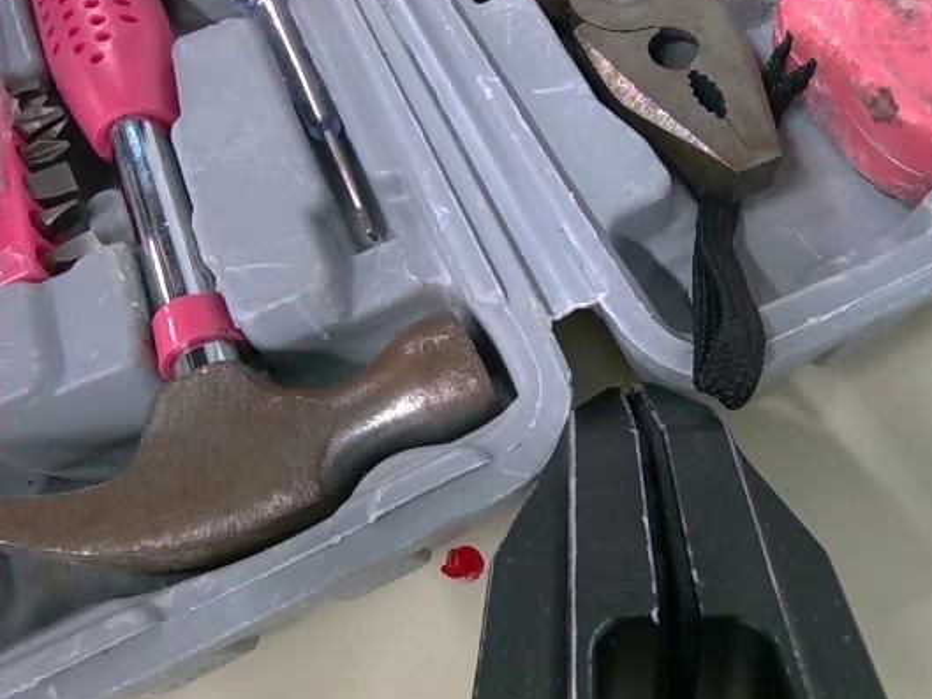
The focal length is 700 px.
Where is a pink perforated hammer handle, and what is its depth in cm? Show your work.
Position in the image: (99, 14)
Edges: (48, 57), (167, 24)
Size in the image = √((167 − 48)² + (57 − 24)²) = 123 px
Actual size ≈ 2.1 cm
Distance from the camera = focal length × actual size / size in the image = 700 × 2.1 / 123 = 12.0 cm
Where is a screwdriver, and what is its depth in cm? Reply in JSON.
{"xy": [323, 122], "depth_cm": 11.8}
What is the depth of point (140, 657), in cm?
8.1
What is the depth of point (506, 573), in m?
0.064
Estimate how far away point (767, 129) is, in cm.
10.5
